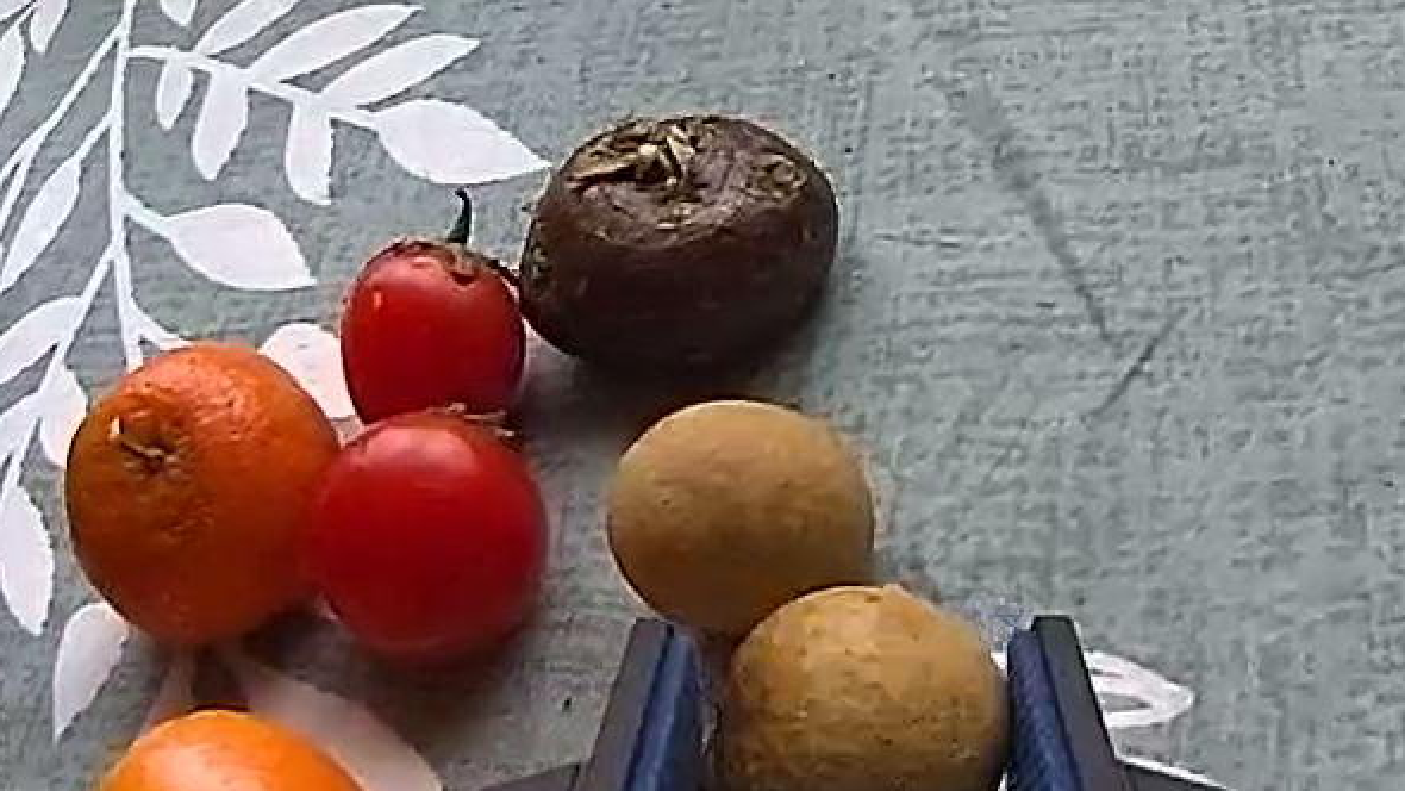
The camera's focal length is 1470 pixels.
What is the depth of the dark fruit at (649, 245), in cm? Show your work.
Physical span: about 4.1 cm
Edge pixels: (525, 245), (837, 245)
Span in the image = 837 - 525 = 312 px
Distance = focal length * physical span / span in the image = 1470 * 4.1 / 312 = 19.3 cm
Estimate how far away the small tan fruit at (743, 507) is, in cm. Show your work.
Physical span: about 2.8 cm
Edge pixels: (618, 562), (856, 458)
Span in the image = sqrt((856 - 618)^2 + (562 - 458)^2) = 260 px
Distance = focal length * physical span / span in the image = 1470 * 2.8 / 260 = 15.8 cm
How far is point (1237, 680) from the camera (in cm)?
14.5
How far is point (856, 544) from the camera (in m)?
0.16
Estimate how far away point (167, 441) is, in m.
0.17
